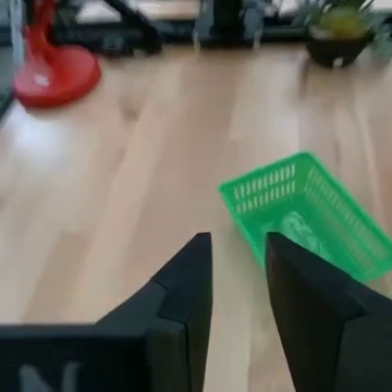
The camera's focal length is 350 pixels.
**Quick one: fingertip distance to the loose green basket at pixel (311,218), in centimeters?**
30.5 cm

